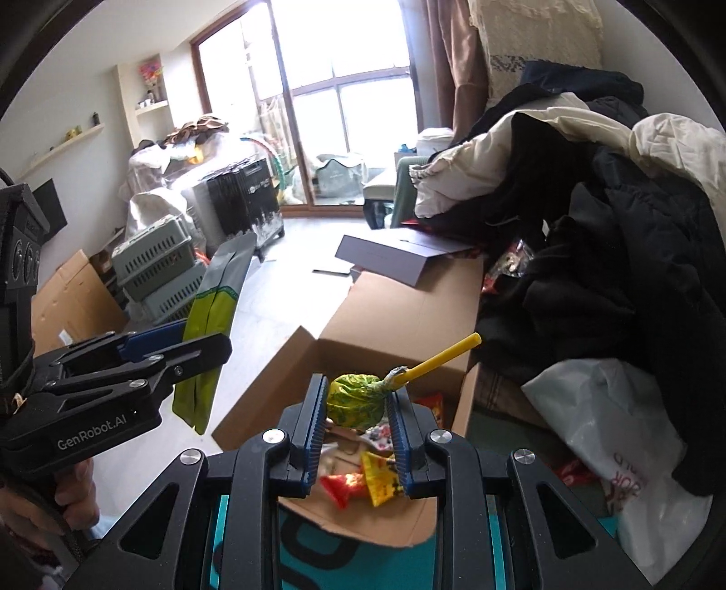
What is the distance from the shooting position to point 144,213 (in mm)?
1239

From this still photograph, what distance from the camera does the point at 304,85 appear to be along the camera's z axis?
2.287 metres

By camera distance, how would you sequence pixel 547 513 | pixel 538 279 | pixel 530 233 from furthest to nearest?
pixel 530 233, pixel 538 279, pixel 547 513

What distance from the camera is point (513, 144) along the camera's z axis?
13.55 inches

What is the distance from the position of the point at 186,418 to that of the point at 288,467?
0.116 meters

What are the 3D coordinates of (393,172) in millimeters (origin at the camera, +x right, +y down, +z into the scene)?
(186, -723, 1338)

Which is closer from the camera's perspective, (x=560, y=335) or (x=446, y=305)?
(x=560, y=335)

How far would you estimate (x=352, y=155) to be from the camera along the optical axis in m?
2.508

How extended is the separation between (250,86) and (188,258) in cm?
265.1

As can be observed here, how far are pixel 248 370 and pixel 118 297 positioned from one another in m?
1.390

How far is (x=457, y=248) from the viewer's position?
55.8 cm

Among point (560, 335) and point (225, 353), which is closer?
point (225, 353)

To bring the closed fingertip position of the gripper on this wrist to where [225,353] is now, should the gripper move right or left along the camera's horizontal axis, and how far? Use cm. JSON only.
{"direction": "left", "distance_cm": 7.5}

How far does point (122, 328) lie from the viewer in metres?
1.469

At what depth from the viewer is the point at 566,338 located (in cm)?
24.5

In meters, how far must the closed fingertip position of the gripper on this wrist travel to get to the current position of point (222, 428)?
0.258

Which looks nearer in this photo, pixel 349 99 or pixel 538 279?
pixel 538 279

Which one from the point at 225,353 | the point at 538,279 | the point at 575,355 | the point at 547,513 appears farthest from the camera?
the point at 538,279

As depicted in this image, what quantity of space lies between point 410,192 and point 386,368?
0.710 m

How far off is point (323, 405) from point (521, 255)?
1.318ft

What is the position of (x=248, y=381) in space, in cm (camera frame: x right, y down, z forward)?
(-42.8, 27.9, 101.9)

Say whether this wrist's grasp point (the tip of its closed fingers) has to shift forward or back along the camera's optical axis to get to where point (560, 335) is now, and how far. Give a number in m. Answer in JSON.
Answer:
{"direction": "forward", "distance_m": 0.122}

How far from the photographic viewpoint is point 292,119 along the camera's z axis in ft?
5.613

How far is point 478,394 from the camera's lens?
0.384m

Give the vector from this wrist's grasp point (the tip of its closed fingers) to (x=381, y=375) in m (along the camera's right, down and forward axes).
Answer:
(0.036, 0.063, 0.292)

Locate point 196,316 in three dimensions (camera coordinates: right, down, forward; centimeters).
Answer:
(-10.3, 0.4, 15.7)

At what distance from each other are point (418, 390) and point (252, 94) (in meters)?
3.595
